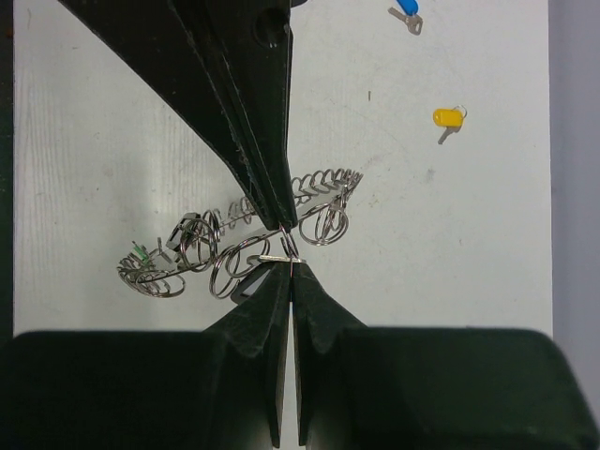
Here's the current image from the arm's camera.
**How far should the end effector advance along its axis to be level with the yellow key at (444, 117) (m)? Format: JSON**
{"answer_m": 0.340}

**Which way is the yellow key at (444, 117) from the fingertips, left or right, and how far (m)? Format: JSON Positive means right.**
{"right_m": 0.198}

